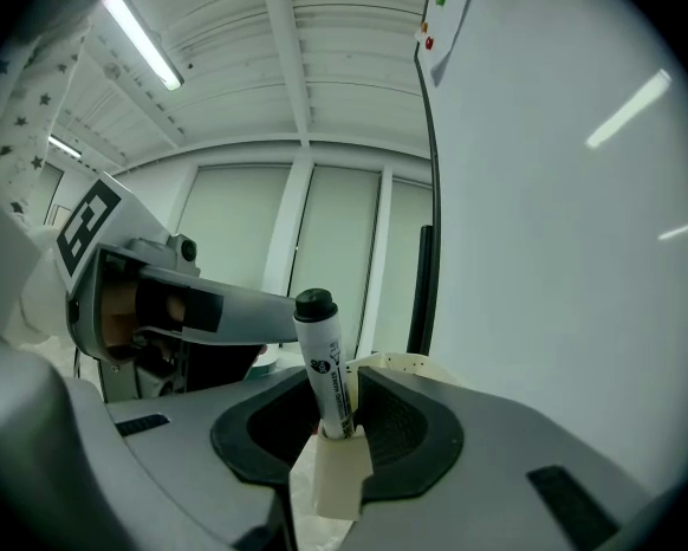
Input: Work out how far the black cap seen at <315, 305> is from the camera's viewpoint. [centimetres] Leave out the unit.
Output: 7.0
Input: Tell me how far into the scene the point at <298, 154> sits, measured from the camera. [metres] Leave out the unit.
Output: 1.875
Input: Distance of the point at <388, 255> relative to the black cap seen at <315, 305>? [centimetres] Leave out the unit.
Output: 197.1
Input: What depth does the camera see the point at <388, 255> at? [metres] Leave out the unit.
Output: 1.961
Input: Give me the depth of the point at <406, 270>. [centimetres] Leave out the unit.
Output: 195.4
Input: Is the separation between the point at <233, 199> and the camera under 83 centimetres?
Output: no
